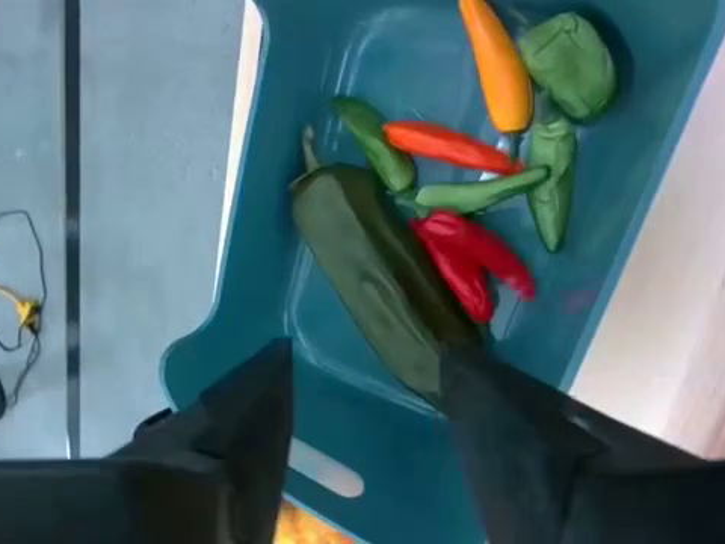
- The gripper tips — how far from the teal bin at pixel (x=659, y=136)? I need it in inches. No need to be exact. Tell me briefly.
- Right now, the teal bin at pixel (x=659, y=136) is 4 in from the gripper tips.
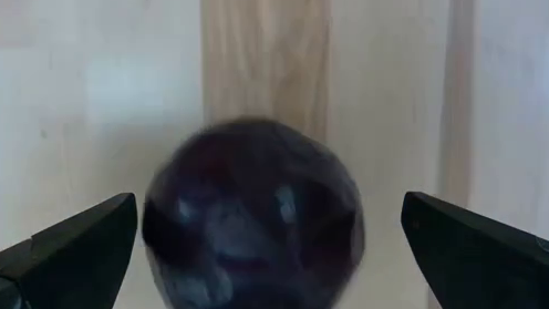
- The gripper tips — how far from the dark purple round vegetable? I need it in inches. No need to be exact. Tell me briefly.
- Right now, the dark purple round vegetable is 1 in from the gripper tips.
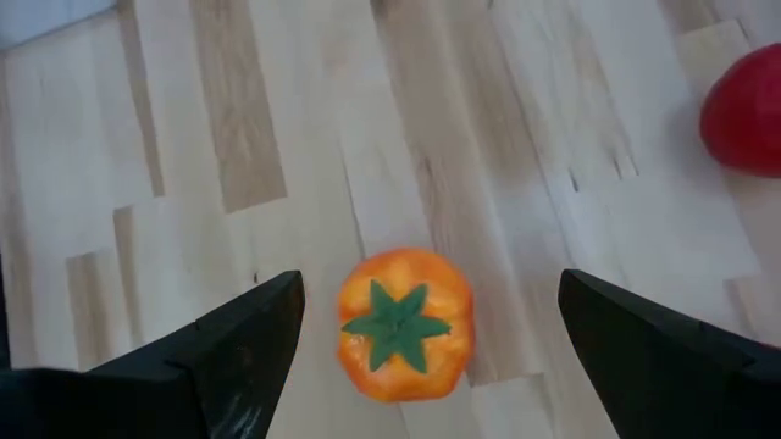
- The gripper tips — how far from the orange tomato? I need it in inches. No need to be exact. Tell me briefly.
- Right now, the orange tomato is 3 in from the gripper tips.
